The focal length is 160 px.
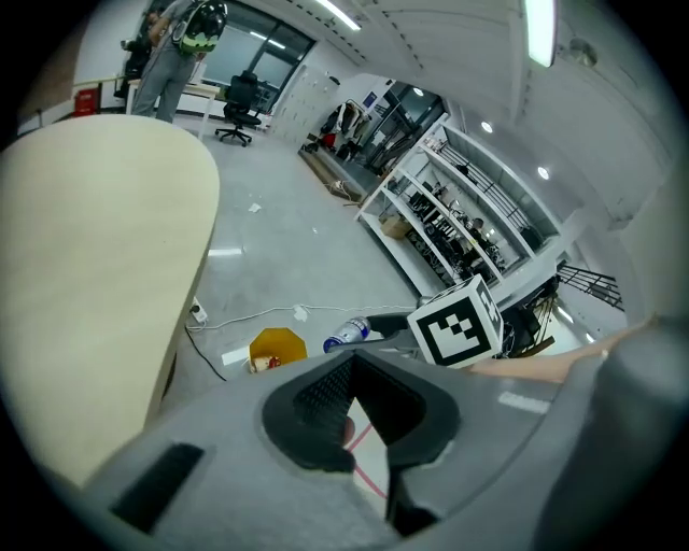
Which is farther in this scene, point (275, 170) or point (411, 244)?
point (411, 244)

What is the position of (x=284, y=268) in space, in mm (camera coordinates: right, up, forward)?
(-467, 31, 1123)

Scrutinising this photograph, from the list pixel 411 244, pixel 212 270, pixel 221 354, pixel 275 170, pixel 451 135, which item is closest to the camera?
pixel 221 354

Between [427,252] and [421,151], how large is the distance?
1478 mm

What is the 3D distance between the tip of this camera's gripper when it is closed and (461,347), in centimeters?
9.0

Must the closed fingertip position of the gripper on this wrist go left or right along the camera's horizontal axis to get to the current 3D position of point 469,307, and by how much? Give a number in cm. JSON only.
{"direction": "right", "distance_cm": 9.2}

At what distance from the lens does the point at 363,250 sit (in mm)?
2000

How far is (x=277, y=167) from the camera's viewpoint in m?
2.062

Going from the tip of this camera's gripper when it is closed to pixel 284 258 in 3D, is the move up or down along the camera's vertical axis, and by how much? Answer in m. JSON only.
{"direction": "up", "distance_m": 0.159}

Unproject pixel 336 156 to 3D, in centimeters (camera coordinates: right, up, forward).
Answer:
(-37.4, 326.9, 399.7)

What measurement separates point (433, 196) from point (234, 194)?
2.098 m

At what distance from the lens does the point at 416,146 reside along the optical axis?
166.9 cm

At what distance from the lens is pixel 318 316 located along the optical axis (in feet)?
3.442

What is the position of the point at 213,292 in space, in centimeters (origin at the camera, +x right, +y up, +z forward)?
(-73.1, -10.5, 72.5)

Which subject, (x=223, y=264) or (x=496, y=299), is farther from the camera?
(x=496, y=299)

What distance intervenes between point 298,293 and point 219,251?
59.4 cm

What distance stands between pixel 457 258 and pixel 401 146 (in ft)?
5.200

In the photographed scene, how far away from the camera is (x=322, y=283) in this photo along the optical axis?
1259 millimetres

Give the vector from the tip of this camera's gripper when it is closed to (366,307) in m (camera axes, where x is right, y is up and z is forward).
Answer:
(0.138, -0.247, 1.279)

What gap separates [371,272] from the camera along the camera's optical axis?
1789mm

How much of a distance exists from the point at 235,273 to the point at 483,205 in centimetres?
258.7

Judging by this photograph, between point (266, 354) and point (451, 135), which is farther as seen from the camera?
point (451, 135)

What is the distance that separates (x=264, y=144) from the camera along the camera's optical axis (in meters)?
2.374

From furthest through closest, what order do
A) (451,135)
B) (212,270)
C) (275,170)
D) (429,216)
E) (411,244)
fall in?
(429,216)
(411,244)
(275,170)
(451,135)
(212,270)

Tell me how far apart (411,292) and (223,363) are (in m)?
2.082

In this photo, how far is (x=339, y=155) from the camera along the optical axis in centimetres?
402.5

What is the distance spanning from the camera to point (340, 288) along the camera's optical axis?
1339 millimetres
